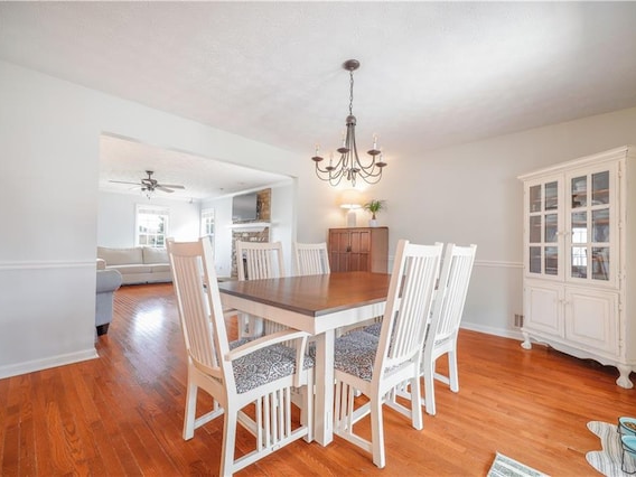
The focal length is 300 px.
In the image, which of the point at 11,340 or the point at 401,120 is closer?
the point at 11,340

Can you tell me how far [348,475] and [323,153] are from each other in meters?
3.70

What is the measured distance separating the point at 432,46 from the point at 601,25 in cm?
93

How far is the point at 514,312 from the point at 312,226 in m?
2.80

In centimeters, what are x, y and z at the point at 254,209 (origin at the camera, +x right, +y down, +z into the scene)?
(-149, -67, 689)

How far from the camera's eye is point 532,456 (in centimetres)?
152

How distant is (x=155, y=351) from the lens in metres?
2.78

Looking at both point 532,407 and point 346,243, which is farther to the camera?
point 346,243

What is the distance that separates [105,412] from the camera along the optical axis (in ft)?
5.82

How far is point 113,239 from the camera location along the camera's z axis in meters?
7.43

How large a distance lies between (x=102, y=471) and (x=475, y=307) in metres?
3.88

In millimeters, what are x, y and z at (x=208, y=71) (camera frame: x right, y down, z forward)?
(-846, -1292, 2261)

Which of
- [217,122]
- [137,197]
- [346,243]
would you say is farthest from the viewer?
[137,197]

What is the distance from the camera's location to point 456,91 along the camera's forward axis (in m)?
2.55

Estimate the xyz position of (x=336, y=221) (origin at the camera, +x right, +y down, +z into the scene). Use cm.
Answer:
(30, -29, 498)

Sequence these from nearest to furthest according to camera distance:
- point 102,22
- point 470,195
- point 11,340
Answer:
point 102,22
point 11,340
point 470,195

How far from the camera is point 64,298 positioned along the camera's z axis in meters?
2.46

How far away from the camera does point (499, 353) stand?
2.98 metres

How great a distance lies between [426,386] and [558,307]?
6.10 feet

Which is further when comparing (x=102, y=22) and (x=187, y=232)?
(x=187, y=232)

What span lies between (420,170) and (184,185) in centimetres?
509

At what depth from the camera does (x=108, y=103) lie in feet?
8.66

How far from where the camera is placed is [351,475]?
1358mm
